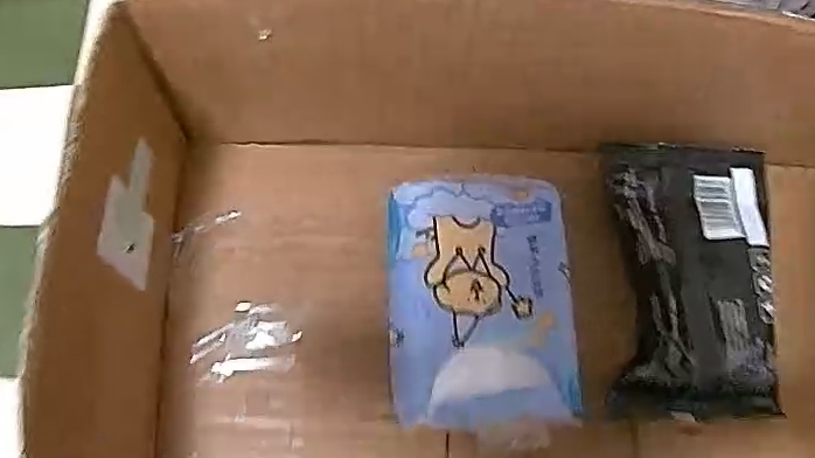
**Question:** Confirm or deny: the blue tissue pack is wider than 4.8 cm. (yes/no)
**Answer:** yes

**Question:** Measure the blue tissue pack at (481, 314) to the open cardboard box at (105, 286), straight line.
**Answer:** approximately 13.5 cm

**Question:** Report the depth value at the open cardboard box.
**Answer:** approximately 24.1 cm

